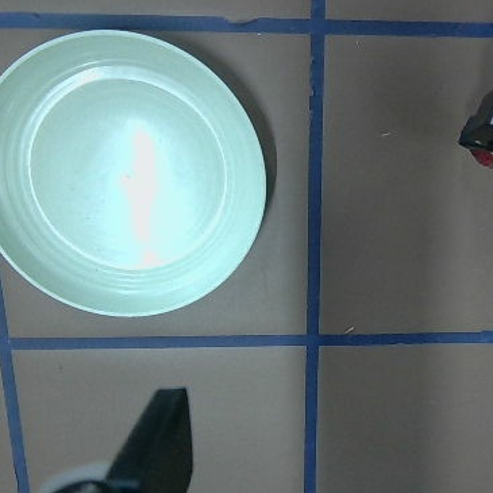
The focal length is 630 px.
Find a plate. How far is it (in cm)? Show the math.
Pixel: (118, 173)
Opposite edges: (33, 47), (201, 298)
Size in pixels = √((201 - 33)² + (298 - 47)²) = 302 px
Real size ≈ 19.9 cm
Distance from the camera = focal length × real size / size in pixels = 630 × 19.9 / 302 = 41.5 cm
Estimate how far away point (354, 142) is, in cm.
46.0
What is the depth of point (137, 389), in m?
0.504
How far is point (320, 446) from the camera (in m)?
0.531
